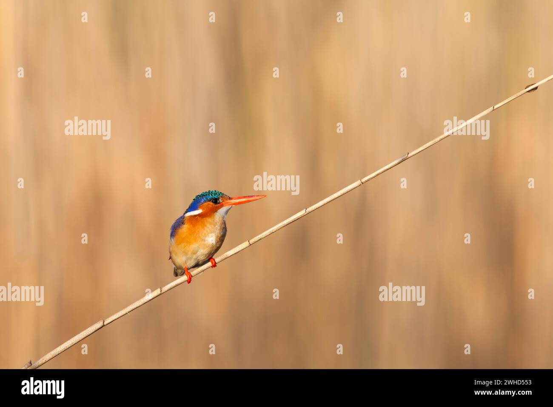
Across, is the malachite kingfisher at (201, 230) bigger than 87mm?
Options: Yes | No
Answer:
No
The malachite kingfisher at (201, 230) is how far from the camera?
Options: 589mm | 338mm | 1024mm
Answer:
589mm
